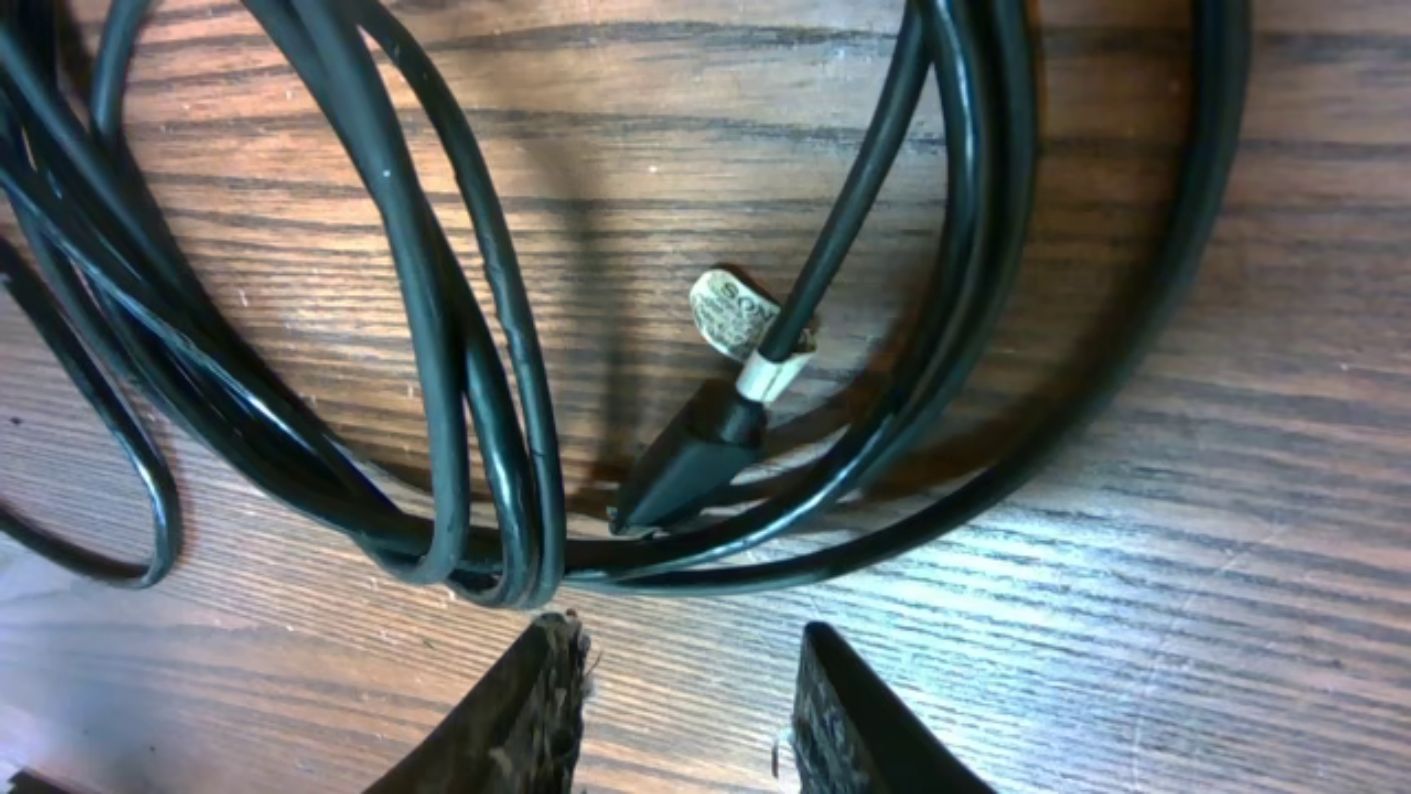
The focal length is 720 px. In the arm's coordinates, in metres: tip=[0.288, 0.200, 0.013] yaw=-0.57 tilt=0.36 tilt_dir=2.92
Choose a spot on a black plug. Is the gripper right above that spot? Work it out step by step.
Black plug: at (699, 459)
Going straight down, the gripper lands at: (733, 573)
Gap right in the image ≈ -0.004 m
Gap up in the image ≈ 0.021 m
Image right, in the arm's axes = (cos(yaw), sin(yaw)) = (cos(-0.57), sin(-0.57)) = (0.842, -0.540)
Image up, in the arm's axes = (-sin(yaw), cos(yaw)) = (0.540, 0.842)
Move = gap right × image right + gap up × image up = -0.004 × (0.842, -0.540) + 0.021 × (0.540, 0.842) = (0.008, 0.020) m
Target = tip + move = (0.288, 0.200) + (0.008, 0.020) = (0.296, 0.220) m
Length of the move = √(0.008² + 0.020²) = 0.022 m
Lined up (within 0.02 m)? 0.022 ≥ 0.02, so no
